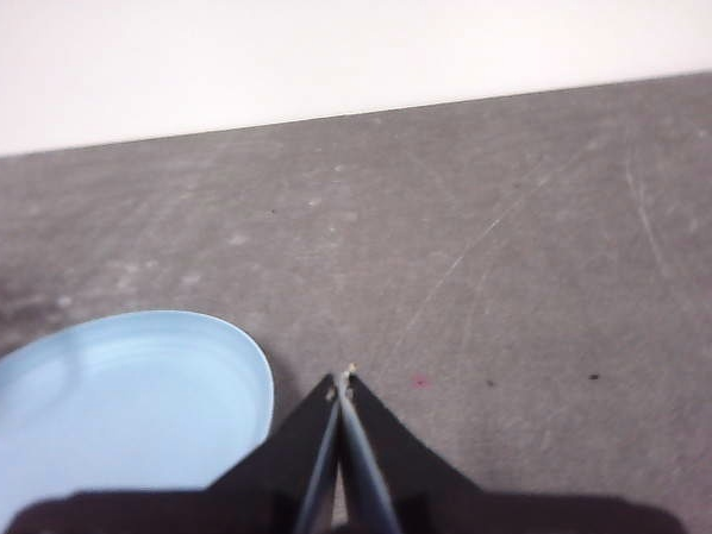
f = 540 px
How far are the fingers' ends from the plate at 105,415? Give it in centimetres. 23.1 centimeters
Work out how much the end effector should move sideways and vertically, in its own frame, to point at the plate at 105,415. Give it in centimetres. left: 13.6 centimeters, then down: 11.2 centimeters
